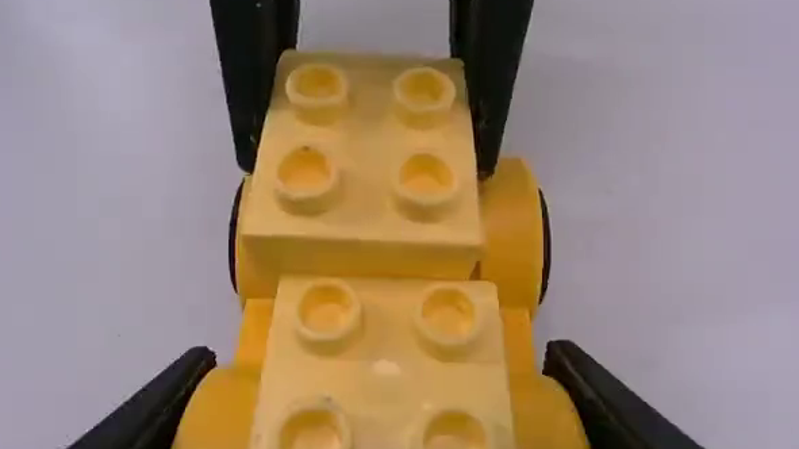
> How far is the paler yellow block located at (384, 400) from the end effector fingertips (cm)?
Approximately 3.1 cm
